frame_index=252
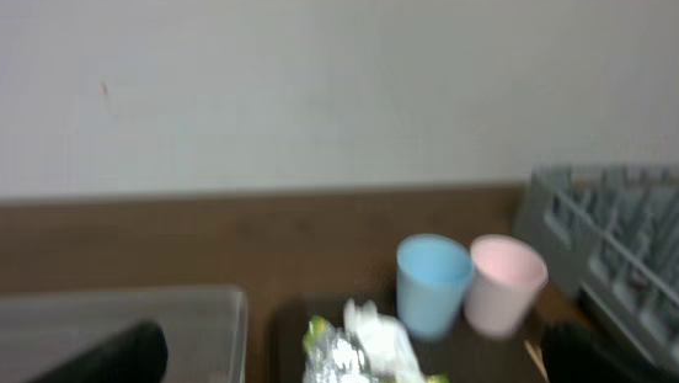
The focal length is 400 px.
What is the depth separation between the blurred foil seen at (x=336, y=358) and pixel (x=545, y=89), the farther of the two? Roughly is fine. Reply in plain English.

The distance from the camera to pixel (x=545, y=89) exceeds that to the blurred foil seen at (x=336, y=358) by 29 centimetres.

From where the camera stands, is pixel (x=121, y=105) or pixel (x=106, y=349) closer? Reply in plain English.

Measured from the camera, the closer of pixel (x=121, y=105) and pixel (x=106, y=349) is pixel (x=106, y=349).

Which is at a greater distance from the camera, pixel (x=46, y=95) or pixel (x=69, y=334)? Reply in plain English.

In this photo, of pixel (x=46, y=95) and pixel (x=69, y=334), the more distant one is pixel (x=46, y=95).

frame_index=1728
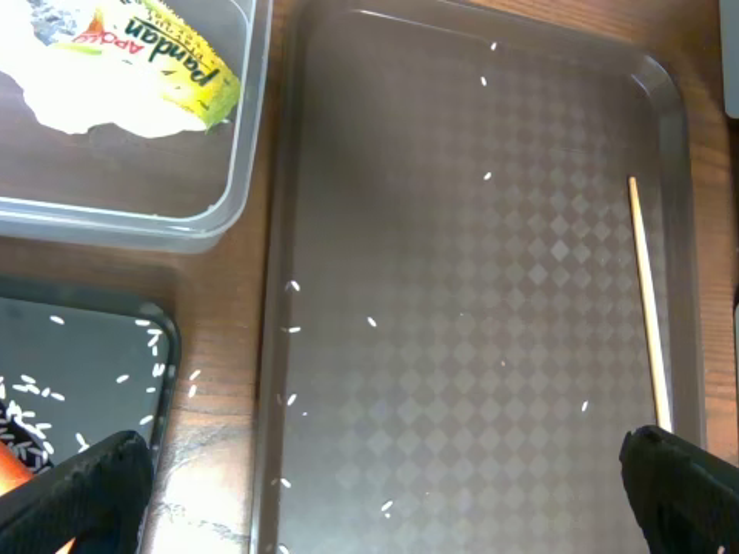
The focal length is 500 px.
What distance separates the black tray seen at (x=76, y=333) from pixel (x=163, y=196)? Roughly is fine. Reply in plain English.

The distance separating the black tray seen at (x=76, y=333) and pixel (x=163, y=196) is roughly 8 centimetres.

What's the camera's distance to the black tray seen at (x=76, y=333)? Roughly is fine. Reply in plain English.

From where the picture was taken, the black tray seen at (x=76, y=333) is about 26 centimetres away.

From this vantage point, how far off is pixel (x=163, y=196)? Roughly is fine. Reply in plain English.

Measured from the camera, pixel (x=163, y=196) is 28 centimetres away.

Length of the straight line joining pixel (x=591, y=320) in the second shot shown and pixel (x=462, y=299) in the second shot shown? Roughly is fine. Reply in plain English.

A string stretched from pixel (x=591, y=320) in the second shot shown to pixel (x=462, y=299) in the second shot shown would measure 10 centimetres.

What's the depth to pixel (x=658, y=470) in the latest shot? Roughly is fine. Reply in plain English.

Pixel (x=658, y=470) in the latest shot is at a depth of 8 centimetres.

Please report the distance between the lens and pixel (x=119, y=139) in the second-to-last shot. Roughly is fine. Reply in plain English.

Pixel (x=119, y=139) in the second-to-last shot is at a depth of 60 centimetres.

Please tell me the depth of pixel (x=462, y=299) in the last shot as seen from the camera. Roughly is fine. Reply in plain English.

Pixel (x=462, y=299) in the last shot sits 32 centimetres from the camera.

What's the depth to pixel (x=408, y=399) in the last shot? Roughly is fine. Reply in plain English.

By my estimate, pixel (x=408, y=399) in the last shot is 30 centimetres from the camera.

